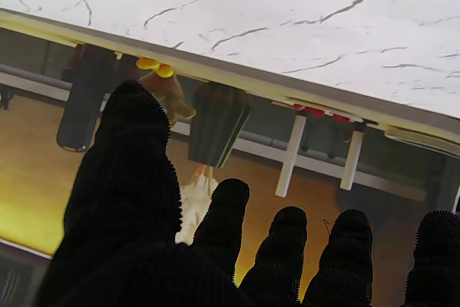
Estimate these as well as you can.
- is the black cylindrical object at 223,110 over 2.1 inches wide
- yes
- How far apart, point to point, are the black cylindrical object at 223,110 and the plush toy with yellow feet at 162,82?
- 6 inches
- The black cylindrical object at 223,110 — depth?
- 26 inches
